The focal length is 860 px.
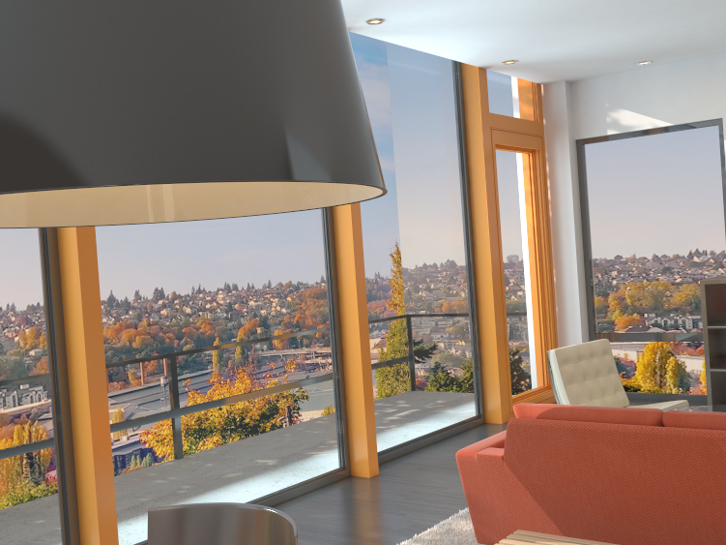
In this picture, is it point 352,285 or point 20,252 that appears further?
point 352,285

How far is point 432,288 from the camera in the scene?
7.14 m

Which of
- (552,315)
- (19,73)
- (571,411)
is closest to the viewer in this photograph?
(19,73)

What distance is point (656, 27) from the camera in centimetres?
658

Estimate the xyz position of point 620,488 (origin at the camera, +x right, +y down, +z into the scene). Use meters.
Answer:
(1.03, 0.87, 3.44)

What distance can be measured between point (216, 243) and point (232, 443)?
1.23 metres

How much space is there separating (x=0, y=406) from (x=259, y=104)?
376 centimetres

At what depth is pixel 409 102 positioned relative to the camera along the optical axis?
6991mm

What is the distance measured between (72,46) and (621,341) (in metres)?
8.20

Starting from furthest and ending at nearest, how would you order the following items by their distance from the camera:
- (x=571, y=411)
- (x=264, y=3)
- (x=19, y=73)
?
(x=571, y=411)
(x=264, y=3)
(x=19, y=73)

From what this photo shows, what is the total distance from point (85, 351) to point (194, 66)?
3.73 meters

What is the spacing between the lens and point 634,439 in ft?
11.0

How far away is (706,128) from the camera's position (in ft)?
25.7

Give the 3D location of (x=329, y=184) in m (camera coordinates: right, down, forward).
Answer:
(-0.05, -0.12, 1.18)

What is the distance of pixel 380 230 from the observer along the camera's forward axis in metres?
6.59

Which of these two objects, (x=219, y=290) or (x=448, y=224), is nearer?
(x=219, y=290)

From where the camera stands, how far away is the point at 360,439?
238 inches

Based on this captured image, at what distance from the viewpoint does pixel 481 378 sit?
7650mm

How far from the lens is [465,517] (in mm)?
4880

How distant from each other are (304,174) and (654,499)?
2996 mm

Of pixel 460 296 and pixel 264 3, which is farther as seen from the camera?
pixel 460 296

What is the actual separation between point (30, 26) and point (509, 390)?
7273 millimetres

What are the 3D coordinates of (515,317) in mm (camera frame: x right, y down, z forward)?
(1442, 429, 8095)
